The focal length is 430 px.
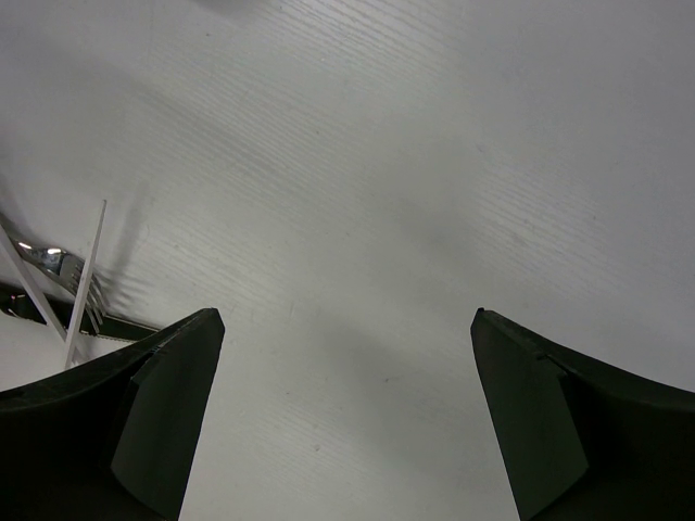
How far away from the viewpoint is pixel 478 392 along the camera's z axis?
24.8 centimetres

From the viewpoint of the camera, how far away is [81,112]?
242 millimetres

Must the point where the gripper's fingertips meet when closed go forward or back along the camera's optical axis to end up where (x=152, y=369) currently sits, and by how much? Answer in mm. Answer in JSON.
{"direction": "back", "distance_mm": 51}

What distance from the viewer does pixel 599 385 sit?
78 mm

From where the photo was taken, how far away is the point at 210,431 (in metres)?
0.284

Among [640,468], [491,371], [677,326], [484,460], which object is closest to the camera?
[640,468]

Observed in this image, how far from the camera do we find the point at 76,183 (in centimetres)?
25.3

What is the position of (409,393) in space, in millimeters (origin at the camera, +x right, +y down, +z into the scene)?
(40, 81, 255)

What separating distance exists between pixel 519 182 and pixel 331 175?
97mm

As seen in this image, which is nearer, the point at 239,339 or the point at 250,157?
the point at 250,157

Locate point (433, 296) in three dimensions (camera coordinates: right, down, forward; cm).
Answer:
(5.0, 2.1, 23.8)

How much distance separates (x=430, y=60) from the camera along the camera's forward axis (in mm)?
209

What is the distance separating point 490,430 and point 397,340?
0.079 metres

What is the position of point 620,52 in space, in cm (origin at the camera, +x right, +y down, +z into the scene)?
(12.8, -9.5, 19.6)

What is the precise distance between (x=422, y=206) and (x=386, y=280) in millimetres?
46

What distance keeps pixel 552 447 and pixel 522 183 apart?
0.513 feet

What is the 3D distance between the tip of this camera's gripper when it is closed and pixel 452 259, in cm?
10.3

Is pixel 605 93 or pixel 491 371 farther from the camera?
pixel 605 93

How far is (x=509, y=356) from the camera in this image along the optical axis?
4.42 inches

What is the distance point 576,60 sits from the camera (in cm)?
19.9

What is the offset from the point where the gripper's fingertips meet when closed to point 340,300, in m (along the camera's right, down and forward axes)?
(-0.002, 0.003, 0.098)

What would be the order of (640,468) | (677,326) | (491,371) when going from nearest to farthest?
(640,468), (491,371), (677,326)

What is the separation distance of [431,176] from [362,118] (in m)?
0.047

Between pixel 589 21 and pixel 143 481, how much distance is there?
245 millimetres

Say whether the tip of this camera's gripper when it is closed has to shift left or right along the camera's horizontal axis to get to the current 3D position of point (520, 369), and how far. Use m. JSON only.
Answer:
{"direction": "right", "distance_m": 0.044}

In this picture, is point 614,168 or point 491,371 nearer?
point 491,371

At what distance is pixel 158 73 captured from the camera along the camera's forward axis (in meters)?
0.230
